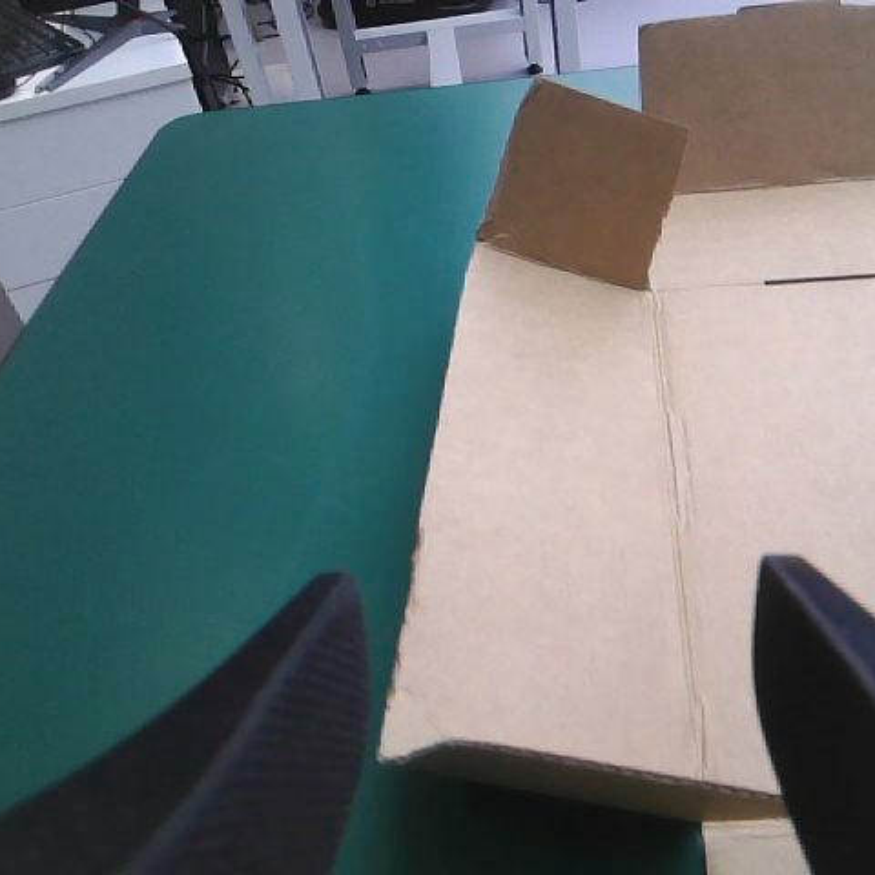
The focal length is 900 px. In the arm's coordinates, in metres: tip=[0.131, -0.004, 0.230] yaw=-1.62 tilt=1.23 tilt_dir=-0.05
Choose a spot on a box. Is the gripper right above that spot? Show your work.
Box: pixel (812, 372)
Spot straight below the gripper: below the image
Gap right in the image ≈ 0.122 m
Gap up in the image ≈ 0.253 m
Image right, in the arm's axes = (cos(yaw), sin(yaw)) = (cos(-1.62), sin(-1.62)) = (-0.049, -0.999)
Image up, in the arm's axes = (-sin(yaw), cos(yaw)) = (0.999, -0.049)
Move = gap right × image right + gap up × image up = 0.122 × (-0.049, -0.999) + 0.253 × (0.999, -0.049) = (0.247, -0.134) m
New position = tip + move = (0.131, -0.004) + (0.247, -0.134) = (0.378, -0.138) m
Length of the move = √(0.247² + (-0.134)²) = 0.281 m
Lined up (within 0.02 m)? 0.281 ≥ 0.02, so no
